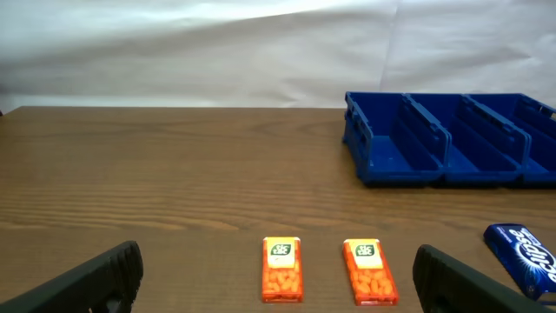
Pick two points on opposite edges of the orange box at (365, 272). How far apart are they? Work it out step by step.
True span ≈ 3.9 cm
Opposite edges: (350, 277), (388, 267)
Apparent span = sqrt((388 - 350)^2 + (277 - 267)^2) = 39 px
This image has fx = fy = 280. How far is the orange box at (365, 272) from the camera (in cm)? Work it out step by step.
Depth = focal length * true span / apparent span = 280 * 3.9 / 39 = 28.0 cm
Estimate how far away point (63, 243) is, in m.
0.310
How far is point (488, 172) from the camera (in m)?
0.359
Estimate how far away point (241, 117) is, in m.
0.578
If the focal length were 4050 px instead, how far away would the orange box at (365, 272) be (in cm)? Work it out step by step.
Depth = focal length * true span / apparent span = 4050 * 3.9 / 39 = 405.0 cm
